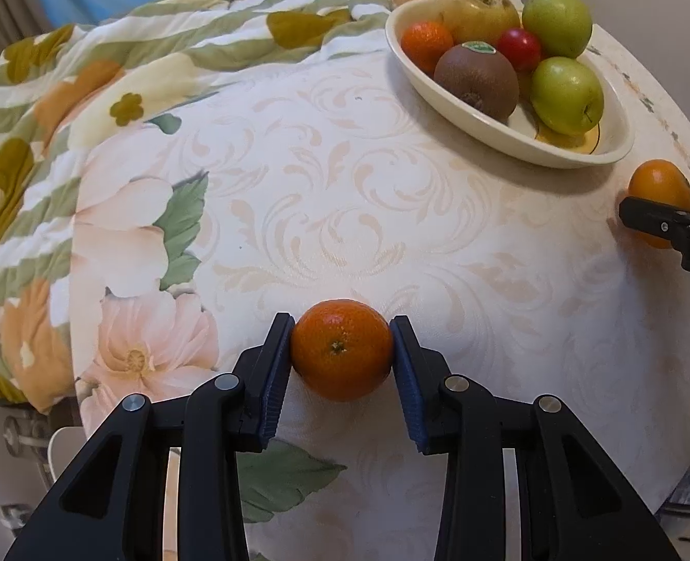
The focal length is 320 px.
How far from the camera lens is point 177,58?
1.348ft

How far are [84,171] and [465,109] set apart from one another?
0.259 meters

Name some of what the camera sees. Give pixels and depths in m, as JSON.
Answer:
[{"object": "small mandarin", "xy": [341, 358], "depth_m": 0.098}]

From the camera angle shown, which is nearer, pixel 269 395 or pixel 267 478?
pixel 269 395

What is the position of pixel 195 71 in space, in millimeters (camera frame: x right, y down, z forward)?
(-271, -363, 431)

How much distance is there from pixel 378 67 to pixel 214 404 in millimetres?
230

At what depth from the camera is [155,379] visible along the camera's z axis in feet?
0.426

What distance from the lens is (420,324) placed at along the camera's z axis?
0.139 meters

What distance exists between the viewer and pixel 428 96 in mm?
152

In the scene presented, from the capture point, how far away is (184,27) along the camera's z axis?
474 millimetres

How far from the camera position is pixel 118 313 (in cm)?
13.9

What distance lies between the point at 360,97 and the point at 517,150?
0.347 ft

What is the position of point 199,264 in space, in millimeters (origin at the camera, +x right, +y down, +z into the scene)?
(-72, -7, 148)

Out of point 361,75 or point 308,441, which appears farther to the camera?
point 361,75

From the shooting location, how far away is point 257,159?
167mm

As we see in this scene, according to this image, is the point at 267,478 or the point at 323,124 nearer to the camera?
the point at 267,478

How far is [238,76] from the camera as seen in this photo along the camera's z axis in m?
0.447
